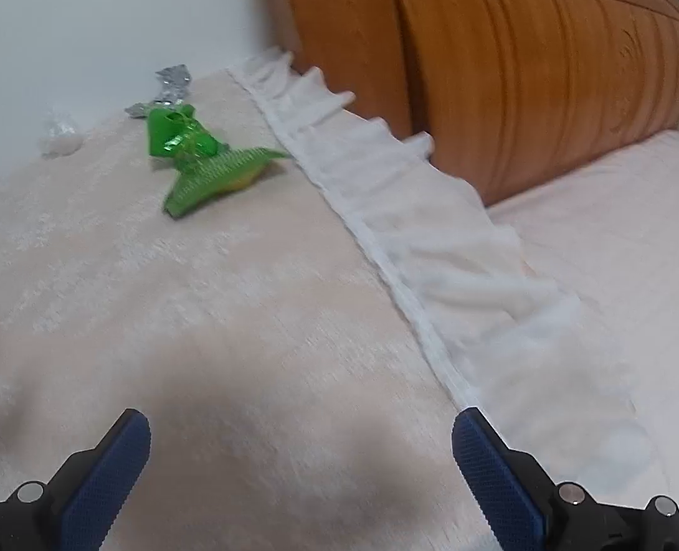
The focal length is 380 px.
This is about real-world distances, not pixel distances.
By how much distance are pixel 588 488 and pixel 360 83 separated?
0.480m

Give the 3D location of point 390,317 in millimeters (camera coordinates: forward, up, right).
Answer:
(222, -24, 30)

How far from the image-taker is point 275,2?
1.279 ft

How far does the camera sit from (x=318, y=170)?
308 mm

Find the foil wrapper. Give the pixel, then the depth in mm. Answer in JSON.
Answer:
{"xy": [172, 84], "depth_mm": 438}

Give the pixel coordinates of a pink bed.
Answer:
(674, 284)

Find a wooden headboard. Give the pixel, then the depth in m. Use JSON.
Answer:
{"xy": [519, 35], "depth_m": 0.468}

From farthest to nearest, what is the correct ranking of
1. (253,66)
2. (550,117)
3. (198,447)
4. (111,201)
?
(550,117), (253,66), (111,201), (198,447)

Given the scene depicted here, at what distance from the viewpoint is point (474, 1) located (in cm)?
42.2

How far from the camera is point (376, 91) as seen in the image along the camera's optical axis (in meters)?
0.471

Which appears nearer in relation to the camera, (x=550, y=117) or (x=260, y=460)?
(x=260, y=460)

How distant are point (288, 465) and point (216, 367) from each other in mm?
73

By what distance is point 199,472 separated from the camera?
0.174 m

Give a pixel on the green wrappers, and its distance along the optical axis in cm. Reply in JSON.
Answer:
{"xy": [201, 164], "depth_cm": 28.6}

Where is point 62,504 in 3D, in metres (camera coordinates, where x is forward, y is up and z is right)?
(0.054, -0.048, -0.057)

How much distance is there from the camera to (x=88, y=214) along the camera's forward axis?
12.55 inches

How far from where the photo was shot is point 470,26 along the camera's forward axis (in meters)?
0.436

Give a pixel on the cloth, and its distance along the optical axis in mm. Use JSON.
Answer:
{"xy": [425, 246], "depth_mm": 241}

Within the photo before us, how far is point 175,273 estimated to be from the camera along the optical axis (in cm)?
25.9

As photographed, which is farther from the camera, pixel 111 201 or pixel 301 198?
pixel 111 201

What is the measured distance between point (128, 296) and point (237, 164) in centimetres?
13.1

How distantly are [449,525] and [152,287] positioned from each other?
24.3 cm
